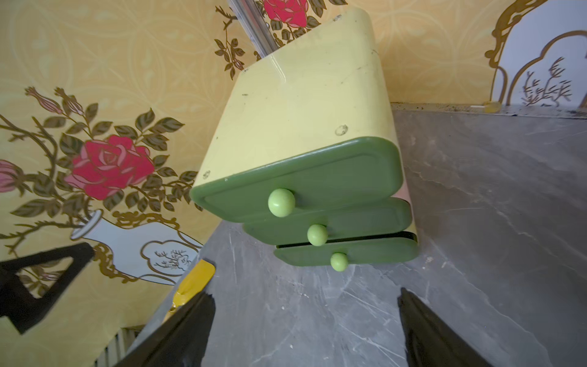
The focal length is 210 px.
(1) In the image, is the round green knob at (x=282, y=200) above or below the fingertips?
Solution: above
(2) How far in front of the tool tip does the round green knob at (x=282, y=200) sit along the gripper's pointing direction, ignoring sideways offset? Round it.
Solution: around 9 centimeters
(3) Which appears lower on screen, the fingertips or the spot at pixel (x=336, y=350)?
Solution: the spot at pixel (x=336, y=350)
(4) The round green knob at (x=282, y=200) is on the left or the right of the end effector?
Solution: left
